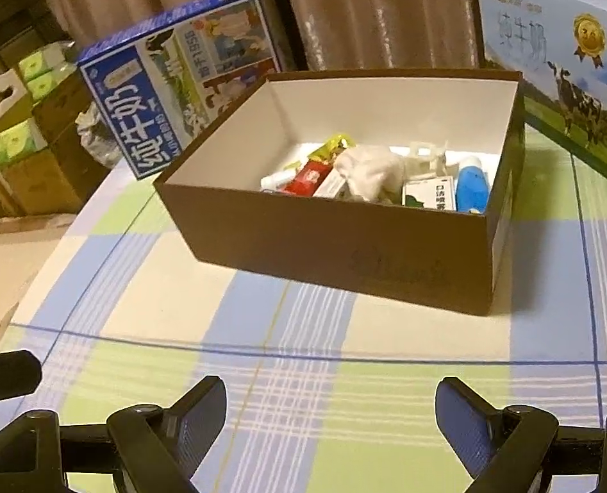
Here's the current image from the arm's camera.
1. Estimate, in the real 3D scene, the distance from the point at 320,49 to the point at 498,95. Report lengths in centimetres.
Estimated: 120.5cm.
2. Find the depth of the point at 416,419. Report lengths in centimetres.
35.3cm.
3. From where this photo was taken, how far away is the point at 266,83, in centimetres?
Depth: 63.3cm.
4. Distance from the point at 311,20 to the point at 588,359, in centimetres?
146.4cm or so.
5. So how far away from us is the point at 588,359 in this picture, in centimetres?
Estimated at 33.8cm.
6. Tell me the distance from the camera to the point at 320,49. Report lengths in centimetres.
Somewhere near 157.0cm.
7. Which is the more faraway one, the point at 311,20 or the point at 498,95?
The more distant is the point at 311,20.
